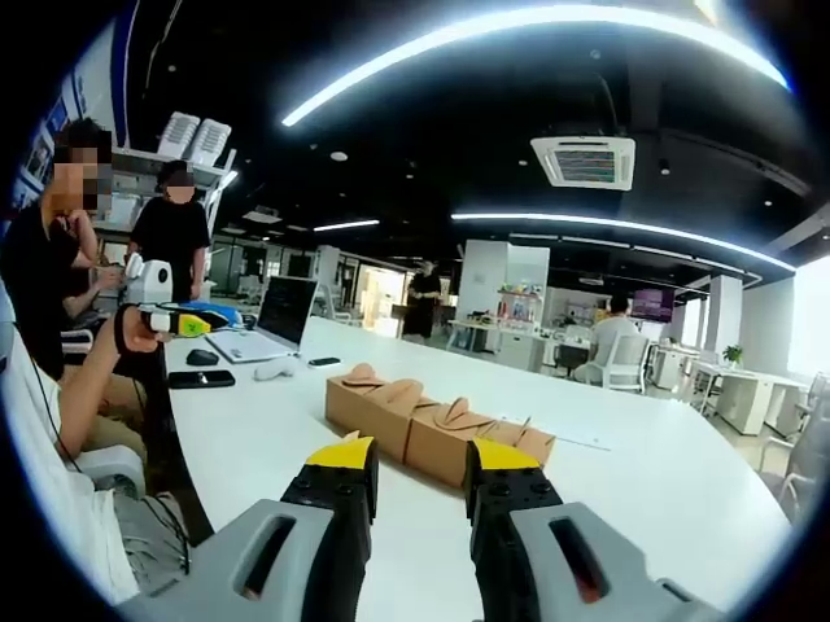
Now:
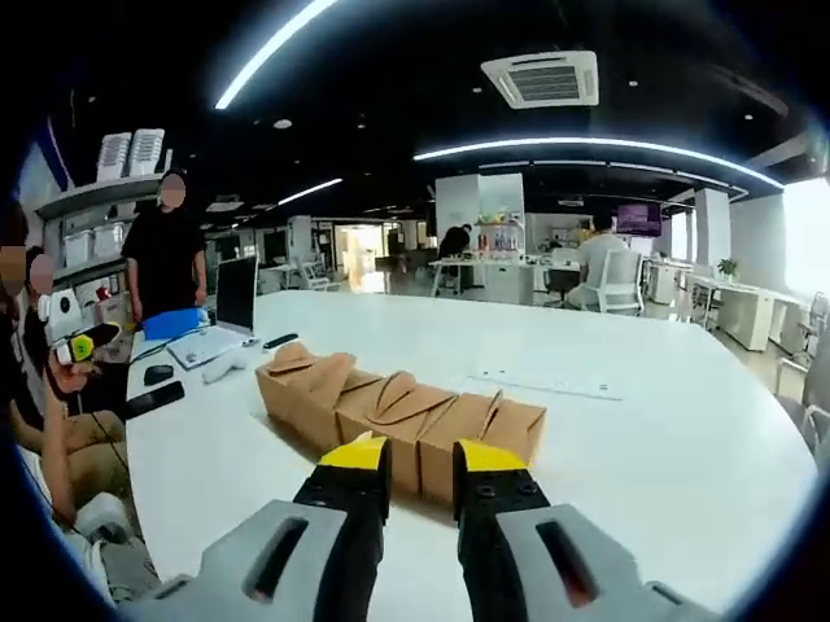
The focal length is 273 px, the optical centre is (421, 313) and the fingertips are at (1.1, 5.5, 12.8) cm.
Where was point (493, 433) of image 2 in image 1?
[523, 443]
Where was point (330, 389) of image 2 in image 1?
[405, 403]
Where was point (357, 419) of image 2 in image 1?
[428, 424]
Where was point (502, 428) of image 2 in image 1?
[528, 441]
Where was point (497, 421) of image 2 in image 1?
[525, 437]
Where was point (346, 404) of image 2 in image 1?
[419, 415]
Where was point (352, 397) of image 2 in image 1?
[422, 410]
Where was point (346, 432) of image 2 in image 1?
[415, 433]
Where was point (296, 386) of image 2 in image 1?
[373, 397]
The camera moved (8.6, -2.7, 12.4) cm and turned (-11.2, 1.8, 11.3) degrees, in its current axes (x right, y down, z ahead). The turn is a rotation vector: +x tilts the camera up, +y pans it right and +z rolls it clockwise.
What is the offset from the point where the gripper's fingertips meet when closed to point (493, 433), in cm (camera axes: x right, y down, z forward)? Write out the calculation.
Match in image 1: (523, 443)
Lens distortion: too large to triangulate
Estimated depth ≈ 21.4 cm
Right of the camera ≈ 6.2 cm
Down from the camera ≈ 10.4 cm
From the fingertips = (right, down, depth) − fingertips = (6.2, 10.4, 21.4) − (1.1, 5.5, 12.8) = (5.1, 4.9, 8.6) cm
If I closed now, would that point be between the fingertips? no
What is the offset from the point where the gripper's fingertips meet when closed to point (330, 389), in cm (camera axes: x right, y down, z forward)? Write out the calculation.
Match in image 1: (405, 403)
Lens distortion: too large to triangulate
Estimated depth ≈ 28.9 cm
Right of the camera ≈ -10.3 cm
Down from the camera ≈ 8.6 cm
From the fingertips = (right, down, depth) − fingertips = (-10.3, 8.6, 28.9) − (1.1, 5.5, 12.8) = (-11.4, 3.1, 16.1) cm
If I closed now, would that point be between the fingertips? no
